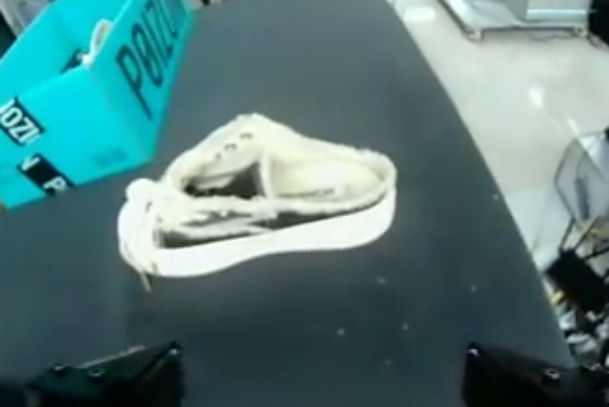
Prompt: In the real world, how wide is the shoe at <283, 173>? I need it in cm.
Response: 12.0cm wide.

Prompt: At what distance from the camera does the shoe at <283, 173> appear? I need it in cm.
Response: Estimated at 35.4cm.

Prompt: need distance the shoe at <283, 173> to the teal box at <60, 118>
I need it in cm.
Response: It comes to 27.4cm.

